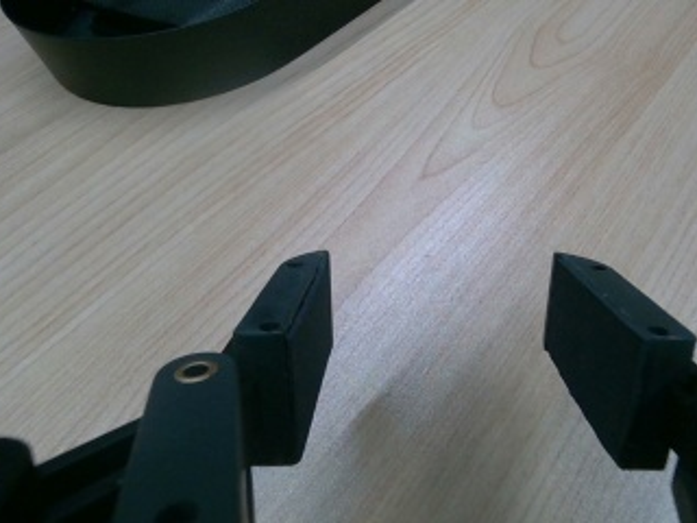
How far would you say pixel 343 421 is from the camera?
0.119m

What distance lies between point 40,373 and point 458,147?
14.8 centimetres

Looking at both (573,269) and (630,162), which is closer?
(573,269)

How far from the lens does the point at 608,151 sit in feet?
0.508

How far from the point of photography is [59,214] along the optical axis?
0.181 m

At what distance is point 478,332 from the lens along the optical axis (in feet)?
0.413

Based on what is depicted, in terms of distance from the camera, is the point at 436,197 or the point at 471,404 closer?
the point at 471,404

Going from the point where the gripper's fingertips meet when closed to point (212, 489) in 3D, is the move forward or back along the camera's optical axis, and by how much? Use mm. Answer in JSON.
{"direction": "back", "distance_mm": 62}

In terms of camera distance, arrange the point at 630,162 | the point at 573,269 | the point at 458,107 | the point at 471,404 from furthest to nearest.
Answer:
the point at 458,107 → the point at 630,162 → the point at 471,404 → the point at 573,269

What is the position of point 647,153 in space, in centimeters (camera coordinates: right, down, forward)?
(10.2, -3.7, 15.1)

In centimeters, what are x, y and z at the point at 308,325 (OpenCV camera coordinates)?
(-0.7, 1.1, 8.3)

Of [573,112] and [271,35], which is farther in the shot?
[271,35]

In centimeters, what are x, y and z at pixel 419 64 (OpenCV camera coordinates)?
(3.1, -8.5, 20.0)

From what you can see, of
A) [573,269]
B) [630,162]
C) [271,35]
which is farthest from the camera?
[271,35]

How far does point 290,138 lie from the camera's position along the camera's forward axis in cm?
18.5

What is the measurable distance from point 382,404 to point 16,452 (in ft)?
0.257

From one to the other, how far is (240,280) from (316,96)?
0.090m

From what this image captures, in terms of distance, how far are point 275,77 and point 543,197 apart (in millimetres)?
128

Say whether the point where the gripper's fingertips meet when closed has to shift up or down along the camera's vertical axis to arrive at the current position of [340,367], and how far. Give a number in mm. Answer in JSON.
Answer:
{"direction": "down", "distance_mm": 21}

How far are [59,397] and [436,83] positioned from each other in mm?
168

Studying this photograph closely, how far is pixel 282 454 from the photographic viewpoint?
7.7cm

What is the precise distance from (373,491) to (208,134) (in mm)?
149

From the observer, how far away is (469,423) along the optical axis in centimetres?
11.3

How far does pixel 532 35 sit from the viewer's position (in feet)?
0.656

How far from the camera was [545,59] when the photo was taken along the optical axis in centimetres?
18.9

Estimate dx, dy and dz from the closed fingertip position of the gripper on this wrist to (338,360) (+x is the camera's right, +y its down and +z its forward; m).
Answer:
(-0.023, 0.019, 0.017)

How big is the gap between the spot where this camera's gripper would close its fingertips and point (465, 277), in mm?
28
